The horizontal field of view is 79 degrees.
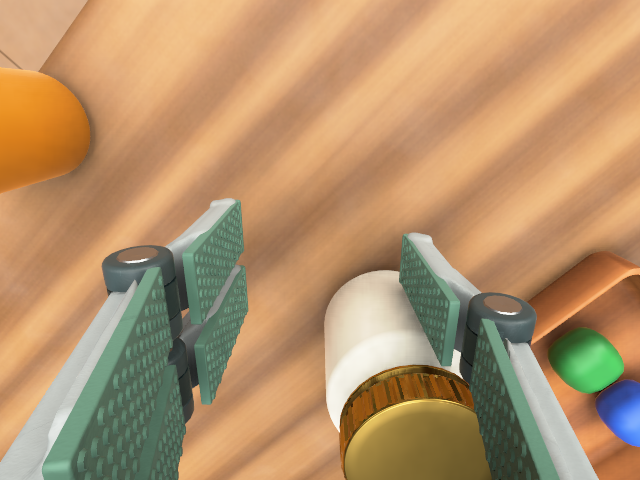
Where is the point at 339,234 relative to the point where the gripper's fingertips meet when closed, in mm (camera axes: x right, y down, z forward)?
(10, -20, 47)

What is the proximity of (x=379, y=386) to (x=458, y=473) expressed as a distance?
4.4 centimetres

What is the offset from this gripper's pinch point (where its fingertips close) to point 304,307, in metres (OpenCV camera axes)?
(-0.011, 0.025, 0.063)

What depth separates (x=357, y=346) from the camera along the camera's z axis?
0.551 feet

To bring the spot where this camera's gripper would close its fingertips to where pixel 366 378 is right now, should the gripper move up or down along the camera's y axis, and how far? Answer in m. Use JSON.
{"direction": "down", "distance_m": 0.040}

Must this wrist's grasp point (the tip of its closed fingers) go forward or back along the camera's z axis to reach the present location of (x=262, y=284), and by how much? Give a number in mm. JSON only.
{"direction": "forward", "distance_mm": 57}

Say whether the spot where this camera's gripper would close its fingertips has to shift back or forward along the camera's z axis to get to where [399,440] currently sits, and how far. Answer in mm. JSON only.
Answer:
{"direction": "back", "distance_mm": 34}

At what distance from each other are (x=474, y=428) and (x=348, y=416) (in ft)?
0.15

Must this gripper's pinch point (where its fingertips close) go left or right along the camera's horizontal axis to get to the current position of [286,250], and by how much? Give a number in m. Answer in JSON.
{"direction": "left", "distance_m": 0.021}

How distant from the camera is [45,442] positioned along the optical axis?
62mm

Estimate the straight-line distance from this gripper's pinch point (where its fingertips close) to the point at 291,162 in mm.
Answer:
69

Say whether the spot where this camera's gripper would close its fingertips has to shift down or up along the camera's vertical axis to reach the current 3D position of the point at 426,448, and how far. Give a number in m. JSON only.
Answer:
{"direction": "down", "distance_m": 0.060}

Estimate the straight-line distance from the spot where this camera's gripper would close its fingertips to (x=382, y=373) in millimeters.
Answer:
48

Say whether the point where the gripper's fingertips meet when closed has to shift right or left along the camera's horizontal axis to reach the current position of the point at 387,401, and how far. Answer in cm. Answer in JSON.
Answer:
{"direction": "right", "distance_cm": 2.3}

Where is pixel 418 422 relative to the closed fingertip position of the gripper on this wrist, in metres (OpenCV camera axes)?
(0.034, 0.048, -0.037)

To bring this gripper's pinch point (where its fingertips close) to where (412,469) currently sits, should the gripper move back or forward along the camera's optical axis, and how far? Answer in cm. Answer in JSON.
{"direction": "back", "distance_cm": 2.9}

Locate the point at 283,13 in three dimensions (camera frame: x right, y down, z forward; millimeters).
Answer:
(-17, -107, 184)

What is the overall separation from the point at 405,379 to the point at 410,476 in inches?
1.46

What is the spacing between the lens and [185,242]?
0.13 metres

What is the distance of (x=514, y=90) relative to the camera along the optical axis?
196mm
